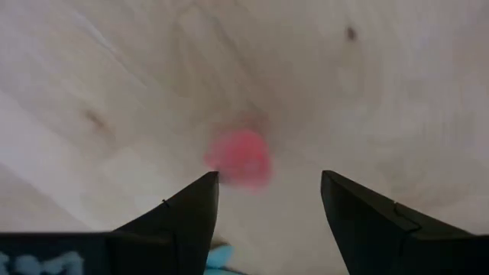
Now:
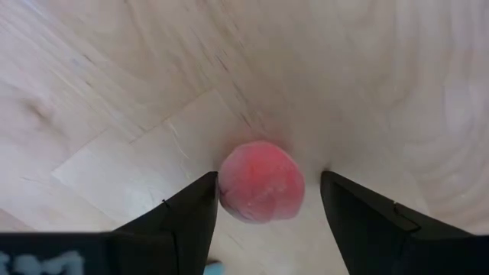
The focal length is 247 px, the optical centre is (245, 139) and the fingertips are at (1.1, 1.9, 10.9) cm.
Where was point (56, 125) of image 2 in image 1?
[108, 129]
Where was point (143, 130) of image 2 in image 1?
[175, 132]
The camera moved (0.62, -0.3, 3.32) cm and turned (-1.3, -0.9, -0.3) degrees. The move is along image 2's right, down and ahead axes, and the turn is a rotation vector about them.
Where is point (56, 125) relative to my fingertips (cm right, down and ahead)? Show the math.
Match in image 1: (108, 129)
Lens distortion: small
With the camera's turn undone = (108, 129) rotated by (1.3, 0.9, 0.3) degrees = (113, 123)
Shift in x = 113 − 56 = 57 px
Pixels from centre = 113 − 245 = -132 px
Depth = (focal length × move right − pixels from centre × move ahead) / shift = (247 × 0.62 − (-132) × 3.32) / 57 = (153.14 − (-438.24)) / 57 = 591.38 / 57 = 10.4 cm
Right of the camera = (x − centre x) × depth / focal length = (56 − 245) × 10.4 / 247 = -8.0 cm
Down from the camera = (y − centre y) × depth / focal length = (125 − 139) × 10.4 / 247 = -0.6 cm
From the fingertips = (right, down, depth) − fingertips = (-8.0, -0.6, 10.4) − (1.1, 1.9, 10.9) = (-9.1, -2.5, -0.5) cm
Between the fingers? no
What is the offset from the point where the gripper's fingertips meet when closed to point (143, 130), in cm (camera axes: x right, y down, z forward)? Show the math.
Match in image 1: (175, 132)
Lens distortion: small
With the camera's turn undone = (175, 132) rotated by (1.3, 0.9, 0.3) degrees = (179, 126)
Shift in x = 179 − 143 = 36 px
Pixels from centre = 179 − 245 = -66 px
Depth = (focal length × move right − pixels from centre × move ahead) / shift = (247 × 0.62 − (-66) × 3.32) / 36 = (153.14 − (-219.12)) / 36 = 372.26 / 36 = 10.3 cm
Right of the camera = (x − centre x) × depth / focal length = (143 − 245) × 10.3 / 247 = -4.3 cm
Down from the camera = (y − centre y) × depth / focal length = (130 − 139) × 10.3 / 247 = -0.4 cm
From the fingertips = (right, down, depth) − fingertips = (-4.3, -0.4, 10.3) − (1.1, 1.9, 10.9) = (-5.4, -2.3, -0.6) cm
Between the fingers? no
